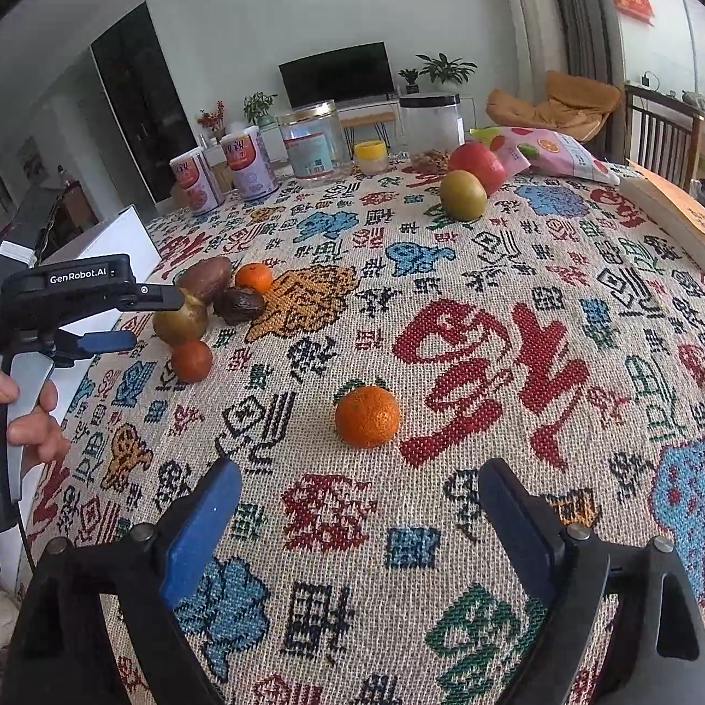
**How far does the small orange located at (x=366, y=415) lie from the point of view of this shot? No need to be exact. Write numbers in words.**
six inches

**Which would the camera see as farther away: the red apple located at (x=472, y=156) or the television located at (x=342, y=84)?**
the television

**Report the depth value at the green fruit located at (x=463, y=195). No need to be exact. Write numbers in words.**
eleven inches

